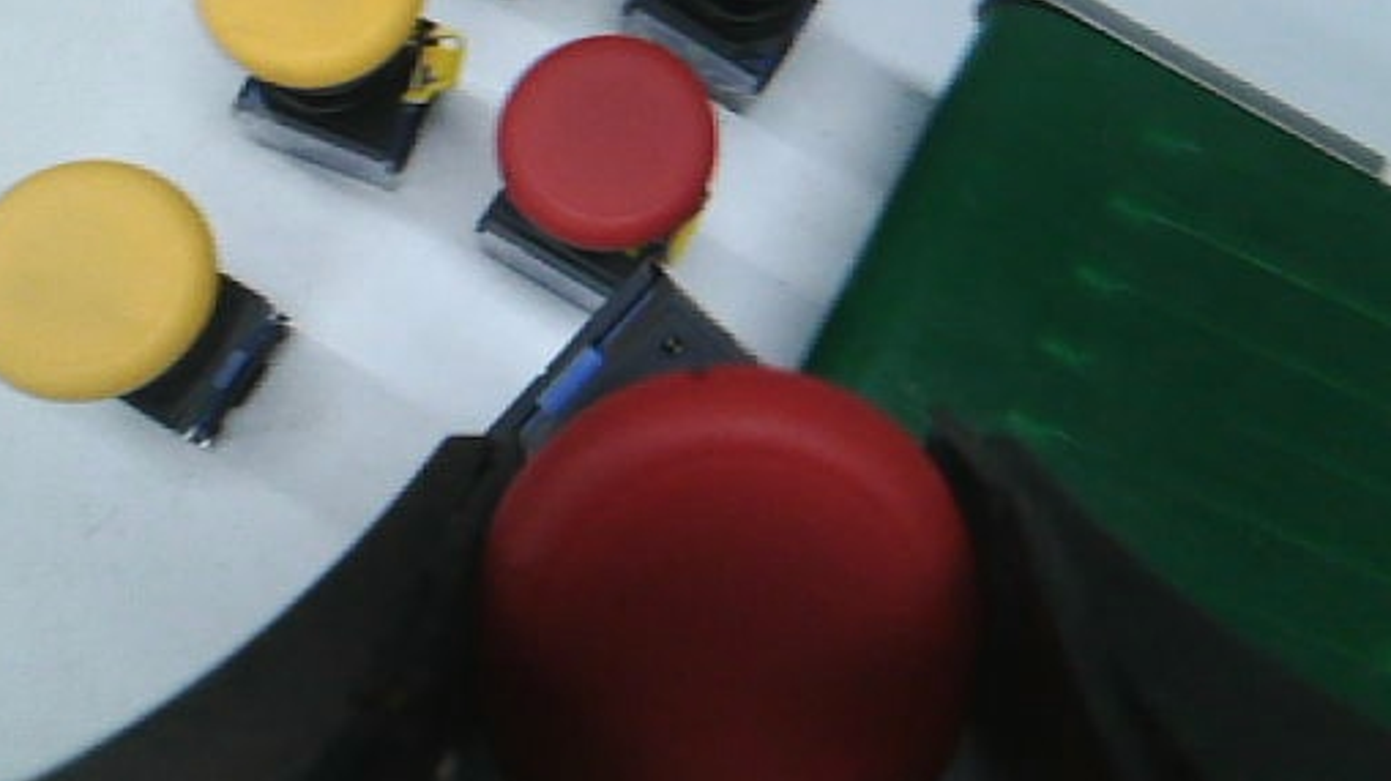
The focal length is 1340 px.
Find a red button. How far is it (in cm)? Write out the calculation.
Location: (728, 563)
Edges: (482, 630), (976, 630)
Span in the image = 976 − 482 = 494 px
Real span ≈ 3.8 cm
Distance = focal length × real span / span in the image = 1340 × 3.8 / 494 = 10.3 cm
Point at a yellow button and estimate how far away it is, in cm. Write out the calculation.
Location: (86, 279)
Edges: (87, 162), (87, 400)
Span in the image = 400 − 162 = 238 px
Real span ≈ 3.7 cm
Distance = focal length × real span / span in the image = 1340 × 3.7 / 238 = 20.8 cm
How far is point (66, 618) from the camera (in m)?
0.27
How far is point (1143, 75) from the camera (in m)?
0.25
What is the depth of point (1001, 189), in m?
0.24
